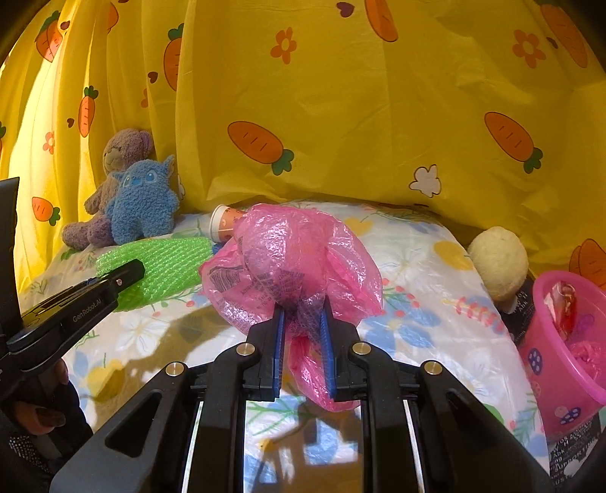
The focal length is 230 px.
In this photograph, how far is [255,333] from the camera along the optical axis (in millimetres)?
90

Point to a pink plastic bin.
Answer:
(564, 353)

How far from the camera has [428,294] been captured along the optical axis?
27.4 centimetres

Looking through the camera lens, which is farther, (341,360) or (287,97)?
(287,97)

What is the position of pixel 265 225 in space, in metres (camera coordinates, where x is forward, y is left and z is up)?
(0.116, 0.018, 0.011)

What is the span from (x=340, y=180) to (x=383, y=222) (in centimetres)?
11.6

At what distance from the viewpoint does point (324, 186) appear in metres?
0.473

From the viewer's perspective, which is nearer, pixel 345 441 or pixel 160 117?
pixel 345 441

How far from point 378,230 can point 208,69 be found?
1.535 feet

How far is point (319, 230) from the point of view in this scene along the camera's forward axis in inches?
4.95

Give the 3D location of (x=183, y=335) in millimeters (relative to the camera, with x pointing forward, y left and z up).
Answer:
(245, 144, -106)

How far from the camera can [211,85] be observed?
375 millimetres

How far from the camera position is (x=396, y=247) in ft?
1.164

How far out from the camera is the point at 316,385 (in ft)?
0.364

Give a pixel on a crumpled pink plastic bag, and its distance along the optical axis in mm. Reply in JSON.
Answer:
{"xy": [292, 266], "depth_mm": 104}

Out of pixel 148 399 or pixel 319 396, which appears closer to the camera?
pixel 148 399

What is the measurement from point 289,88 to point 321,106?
9.0 cm

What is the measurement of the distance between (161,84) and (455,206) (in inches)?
27.63

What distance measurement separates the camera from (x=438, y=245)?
349mm
